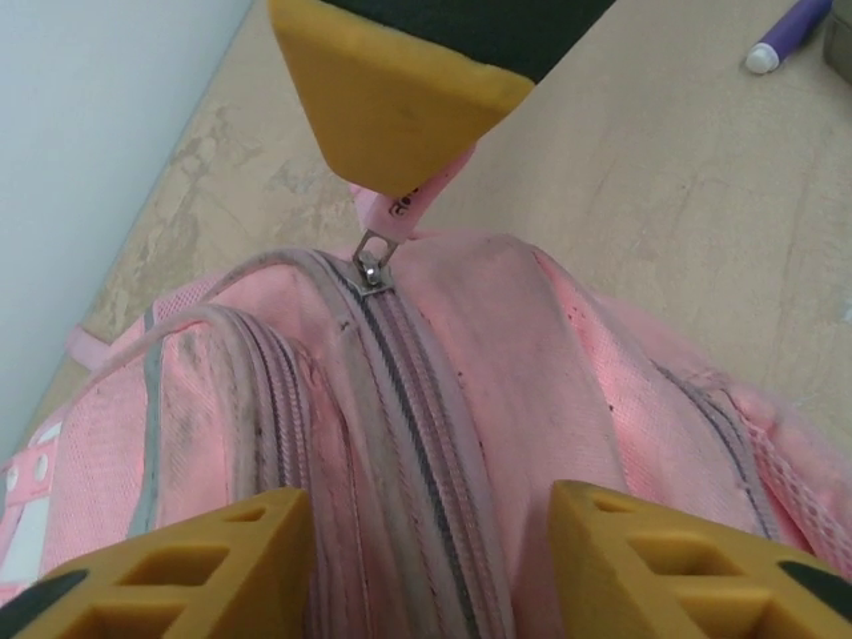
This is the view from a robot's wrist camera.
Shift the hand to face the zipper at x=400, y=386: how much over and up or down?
5 millimeters to the left and 15 millimeters up, then it's aligned.
